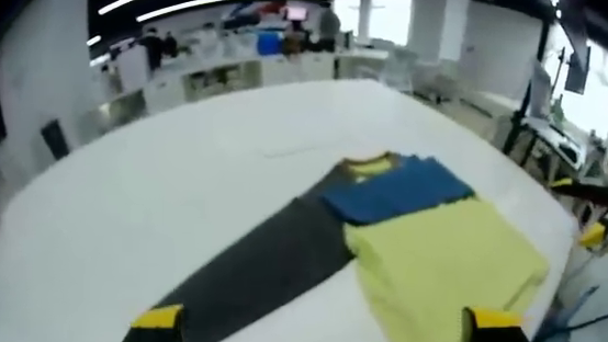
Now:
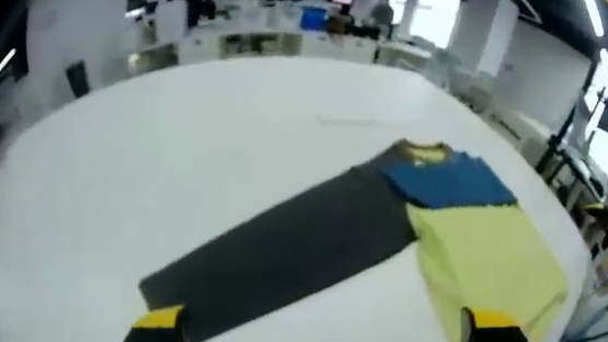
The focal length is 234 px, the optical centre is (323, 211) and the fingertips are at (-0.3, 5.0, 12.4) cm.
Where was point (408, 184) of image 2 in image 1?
[347, 204]
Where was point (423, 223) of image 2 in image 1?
[359, 240]
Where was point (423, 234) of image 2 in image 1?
[359, 251]
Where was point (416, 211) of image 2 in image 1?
[353, 230]
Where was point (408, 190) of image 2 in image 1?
[346, 210]
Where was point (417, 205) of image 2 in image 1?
[354, 224]
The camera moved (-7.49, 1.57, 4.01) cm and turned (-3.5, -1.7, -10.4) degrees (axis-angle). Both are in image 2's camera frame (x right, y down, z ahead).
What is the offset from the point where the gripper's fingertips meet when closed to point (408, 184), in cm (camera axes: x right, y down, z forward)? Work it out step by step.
In image 1: (347, 204)
Lens distortion: too large to triangulate
Depth ≈ 33.8 cm
Right of the camera ≈ 13.0 cm
Down from the camera ≈ -4.2 cm
Offset = (right, down, depth) − fingertips = (13.0, -4.2, 33.8) − (-0.3, 5.0, 12.4) = (13.3, -9.2, 21.4) cm
Between the fingers? no
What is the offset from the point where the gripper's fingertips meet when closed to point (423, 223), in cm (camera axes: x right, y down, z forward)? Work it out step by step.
In image 1: (359, 240)
Lens distortion: too large to triangulate
Depth ≈ 28.5 cm
Right of the camera ≈ 13.0 cm
Down from the camera ≈ 1.5 cm
Offset = (right, down, depth) − fingertips = (13.0, 1.5, 28.5) − (-0.3, 5.0, 12.4) = (13.3, -3.5, 16.1) cm
Between the fingers? no
